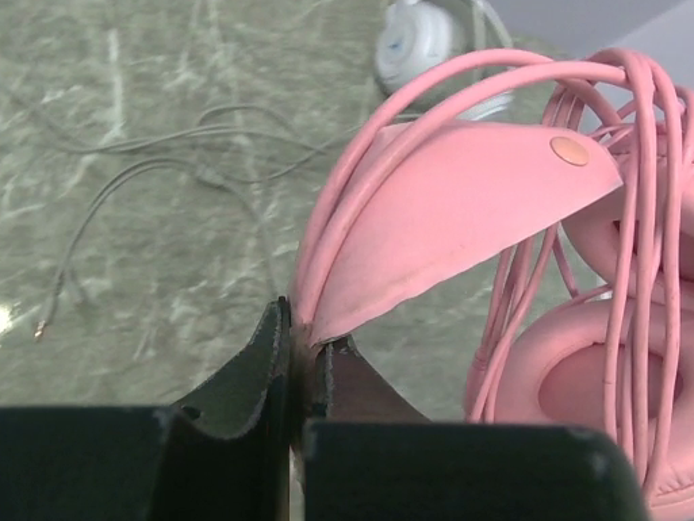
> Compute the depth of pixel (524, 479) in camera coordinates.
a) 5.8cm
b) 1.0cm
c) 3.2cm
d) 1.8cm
c)
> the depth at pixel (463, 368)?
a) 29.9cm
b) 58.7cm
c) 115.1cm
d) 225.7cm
b)
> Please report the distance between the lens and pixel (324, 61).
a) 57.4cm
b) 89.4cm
a)
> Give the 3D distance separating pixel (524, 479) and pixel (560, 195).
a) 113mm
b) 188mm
a)
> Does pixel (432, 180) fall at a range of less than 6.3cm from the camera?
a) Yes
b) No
b)
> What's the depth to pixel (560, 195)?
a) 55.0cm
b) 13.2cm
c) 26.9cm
b)
